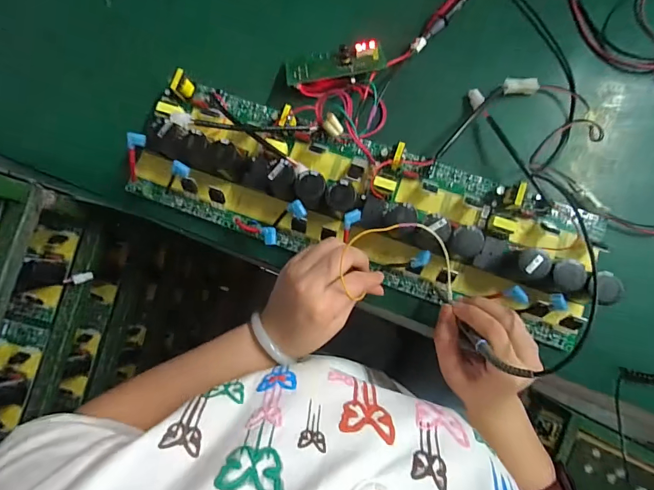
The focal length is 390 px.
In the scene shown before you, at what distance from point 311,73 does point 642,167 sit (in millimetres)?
350

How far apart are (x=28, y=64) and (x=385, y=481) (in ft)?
1.771

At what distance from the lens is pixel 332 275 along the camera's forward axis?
33.1 centimetres

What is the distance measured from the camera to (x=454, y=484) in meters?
0.281

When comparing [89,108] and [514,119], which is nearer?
[514,119]

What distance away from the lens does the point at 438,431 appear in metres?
0.306

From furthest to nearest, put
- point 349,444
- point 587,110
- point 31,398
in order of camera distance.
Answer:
point 31,398 → point 587,110 → point 349,444

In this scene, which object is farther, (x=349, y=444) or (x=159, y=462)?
(x=349, y=444)

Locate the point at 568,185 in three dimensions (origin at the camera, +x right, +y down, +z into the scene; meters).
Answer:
(0.243, -0.060, 0.379)

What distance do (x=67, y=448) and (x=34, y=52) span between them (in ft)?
1.374

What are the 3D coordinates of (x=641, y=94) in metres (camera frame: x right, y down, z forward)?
(0.332, -0.158, 0.388)

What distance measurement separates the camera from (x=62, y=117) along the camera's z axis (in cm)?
44.2

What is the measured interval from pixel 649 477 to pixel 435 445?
2.241 ft

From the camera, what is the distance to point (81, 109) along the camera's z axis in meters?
0.446

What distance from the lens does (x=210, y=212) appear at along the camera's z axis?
1.374 ft

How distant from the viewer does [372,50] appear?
1.313ft

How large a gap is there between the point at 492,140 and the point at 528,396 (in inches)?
27.27

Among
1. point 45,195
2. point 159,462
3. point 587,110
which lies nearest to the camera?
point 159,462

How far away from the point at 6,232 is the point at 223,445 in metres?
0.321

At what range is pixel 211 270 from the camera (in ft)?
3.058

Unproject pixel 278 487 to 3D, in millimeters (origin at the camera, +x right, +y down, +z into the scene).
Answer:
(-28, 141, 242)

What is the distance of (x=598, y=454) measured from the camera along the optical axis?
71.3 centimetres

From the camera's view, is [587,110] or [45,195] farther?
[45,195]
